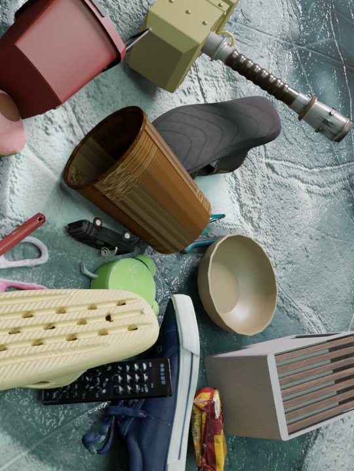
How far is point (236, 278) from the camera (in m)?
0.879
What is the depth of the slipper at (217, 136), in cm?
91.8
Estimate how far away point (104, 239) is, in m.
0.761
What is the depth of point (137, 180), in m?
0.723
